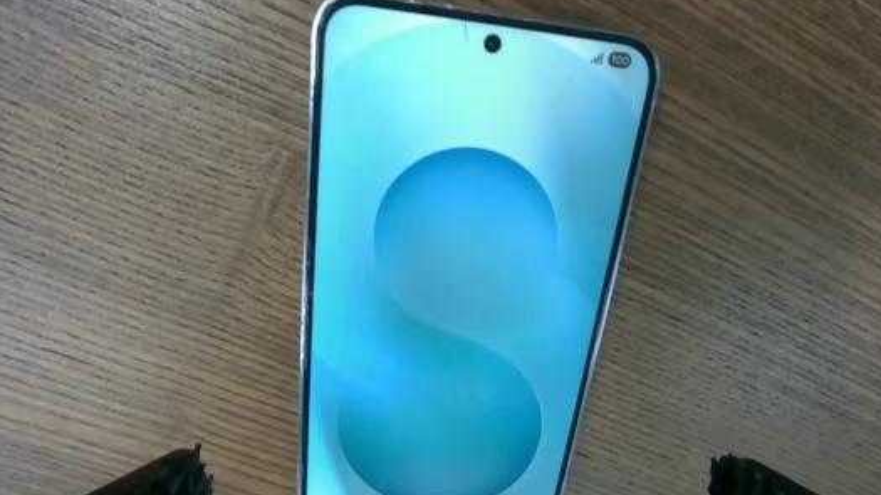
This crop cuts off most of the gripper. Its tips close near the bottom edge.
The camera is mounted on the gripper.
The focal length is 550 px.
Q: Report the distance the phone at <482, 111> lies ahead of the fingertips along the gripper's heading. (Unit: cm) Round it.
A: 5 cm
